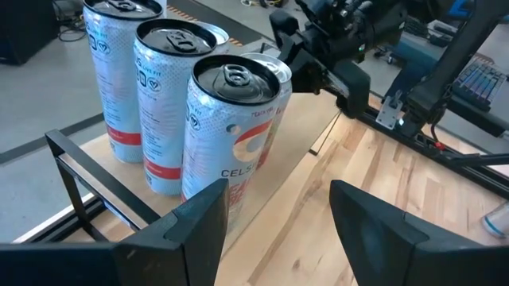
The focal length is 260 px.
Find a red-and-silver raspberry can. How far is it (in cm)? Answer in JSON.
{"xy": [234, 84], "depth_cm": 15.2}
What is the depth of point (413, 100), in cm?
62.4
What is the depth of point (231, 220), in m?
0.246
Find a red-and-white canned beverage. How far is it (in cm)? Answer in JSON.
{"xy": [173, 42], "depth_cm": 16.9}
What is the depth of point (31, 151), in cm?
136.3
